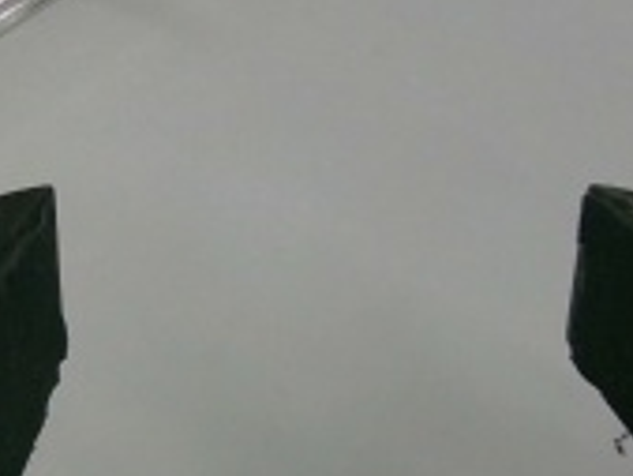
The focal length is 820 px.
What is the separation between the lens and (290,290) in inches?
9.14

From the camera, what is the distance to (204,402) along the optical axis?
212mm

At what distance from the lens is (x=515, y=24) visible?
0.991 feet

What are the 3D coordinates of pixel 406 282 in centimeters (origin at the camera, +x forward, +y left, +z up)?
(23.3, -2.5, -1.2)

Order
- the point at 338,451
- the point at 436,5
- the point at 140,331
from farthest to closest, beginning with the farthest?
the point at 436,5 → the point at 140,331 → the point at 338,451

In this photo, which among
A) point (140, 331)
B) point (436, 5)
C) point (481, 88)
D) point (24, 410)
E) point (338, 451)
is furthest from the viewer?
point (436, 5)

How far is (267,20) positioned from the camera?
1.016ft

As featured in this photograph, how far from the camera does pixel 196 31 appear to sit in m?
0.307

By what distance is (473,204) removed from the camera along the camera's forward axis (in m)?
0.249

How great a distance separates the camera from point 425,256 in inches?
9.38

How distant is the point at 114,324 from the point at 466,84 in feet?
0.472

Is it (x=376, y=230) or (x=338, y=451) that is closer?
(x=338, y=451)

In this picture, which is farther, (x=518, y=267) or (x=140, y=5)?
(x=140, y=5)

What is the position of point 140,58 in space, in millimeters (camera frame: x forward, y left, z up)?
(299, 66, 68)

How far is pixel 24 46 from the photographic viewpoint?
12.04 inches

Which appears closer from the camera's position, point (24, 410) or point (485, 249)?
point (24, 410)

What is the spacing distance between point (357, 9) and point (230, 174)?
0.095m

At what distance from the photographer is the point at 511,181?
0.835 feet

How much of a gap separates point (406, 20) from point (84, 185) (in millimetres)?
135

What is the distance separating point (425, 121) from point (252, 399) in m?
0.113

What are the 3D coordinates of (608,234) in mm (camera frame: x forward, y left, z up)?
(96, -33, 1)

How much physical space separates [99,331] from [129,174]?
60 mm
